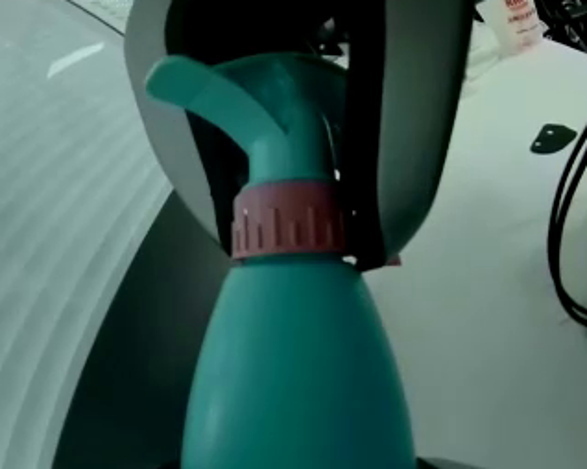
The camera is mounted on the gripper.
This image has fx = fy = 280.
**Estimate depth: the spot at (x=366, y=460). Spell it out.**
Five centimetres

**If I drew a straight line from the spot at (x=111, y=438) to the spot at (x=333, y=292), how long would it be? Spell it out.**
Sixteen centimetres

**camera to the spot at (x=290, y=224) distance pls
Spell it out.**
Seven centimetres

